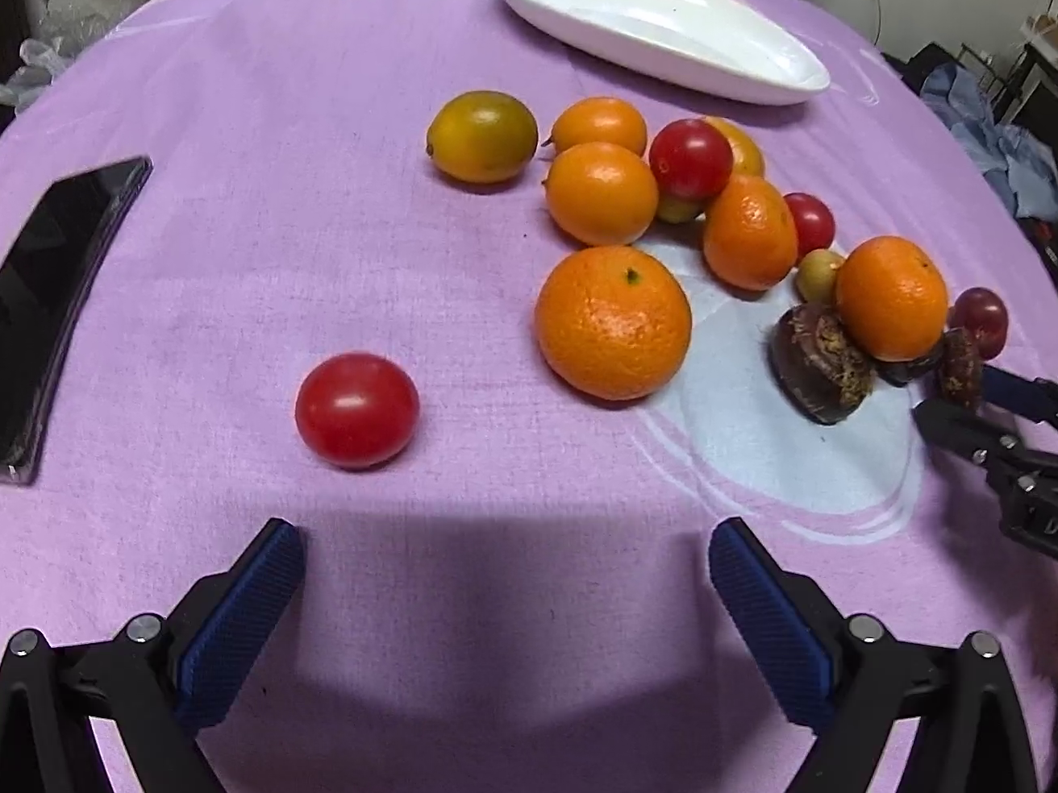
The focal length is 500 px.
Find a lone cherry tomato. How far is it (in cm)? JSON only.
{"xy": [356, 408], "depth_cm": 11.0}
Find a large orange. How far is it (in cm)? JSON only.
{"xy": [613, 321], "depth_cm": 11.9}
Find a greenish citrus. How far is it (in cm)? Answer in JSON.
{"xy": [484, 136], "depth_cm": 16.0}
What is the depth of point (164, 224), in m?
0.157
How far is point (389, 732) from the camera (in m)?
0.095
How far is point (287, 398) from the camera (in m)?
0.132
